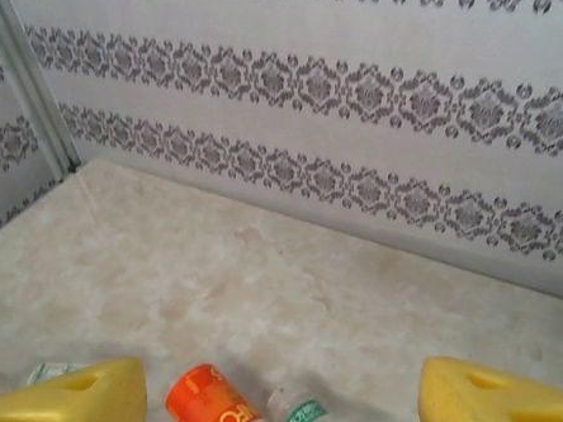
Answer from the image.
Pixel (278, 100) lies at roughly 23.5 inches from the camera.
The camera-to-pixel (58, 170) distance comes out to 35.5 inches.
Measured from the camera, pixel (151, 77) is 26.8 inches away.
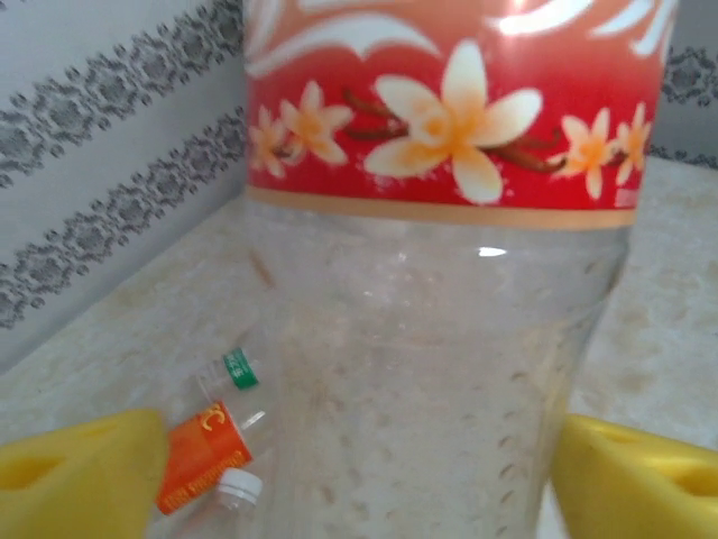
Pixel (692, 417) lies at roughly 13.7 inches from the camera.
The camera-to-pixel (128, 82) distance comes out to 20.0 inches.
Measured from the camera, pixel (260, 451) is 15.0 inches away.
